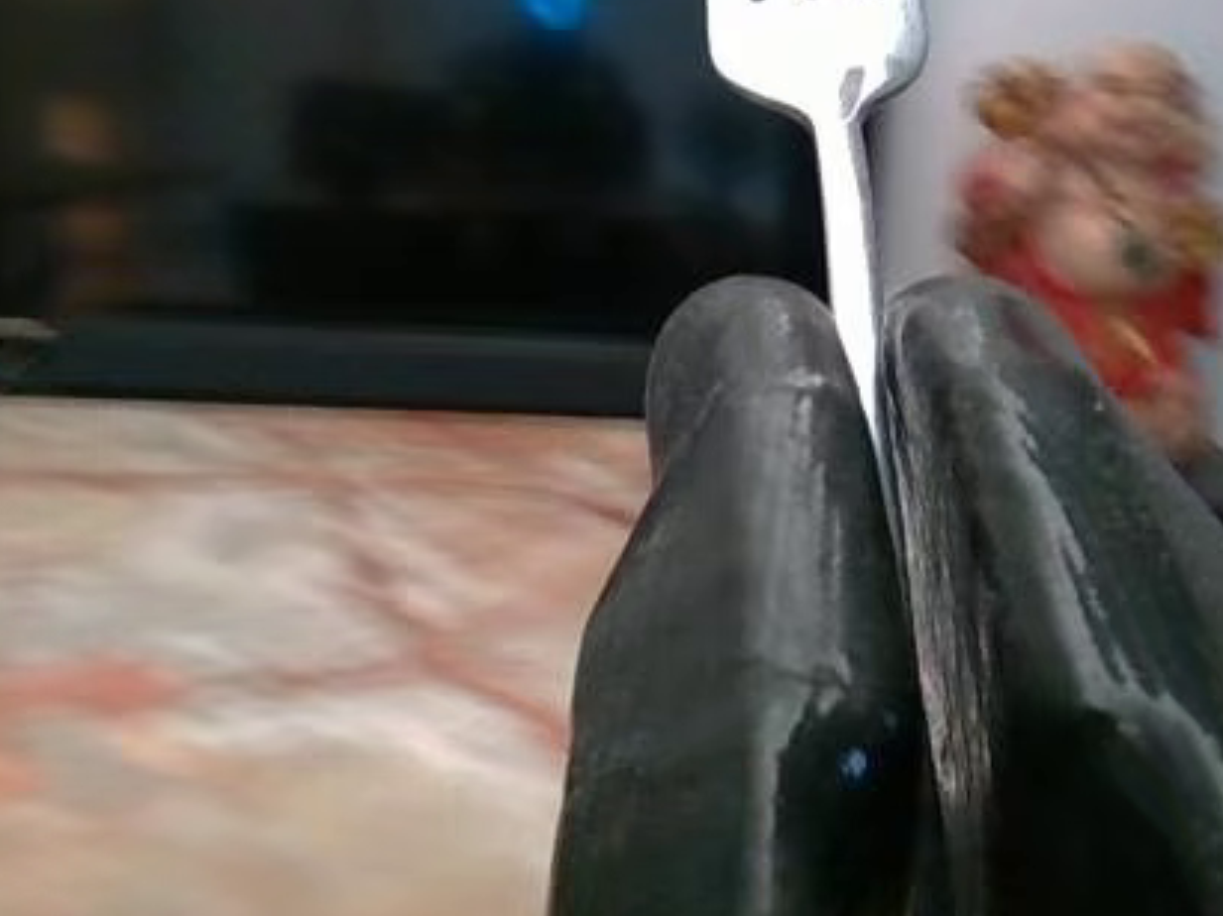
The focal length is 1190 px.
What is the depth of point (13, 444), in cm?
80.3
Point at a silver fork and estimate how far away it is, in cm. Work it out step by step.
Location: (822, 57)
Edge pixels: (732, 85), (910, 77)
Size in pixels = sqrt((910 - 732)**2 + (85 - 77)**2) = 178 px
Real size ~ 1.8 cm
Depth = focal length * real size / size in pixels = 1190 * 1.8 / 178 = 12.0 cm
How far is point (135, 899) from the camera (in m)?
0.36
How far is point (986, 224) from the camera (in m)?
1.27
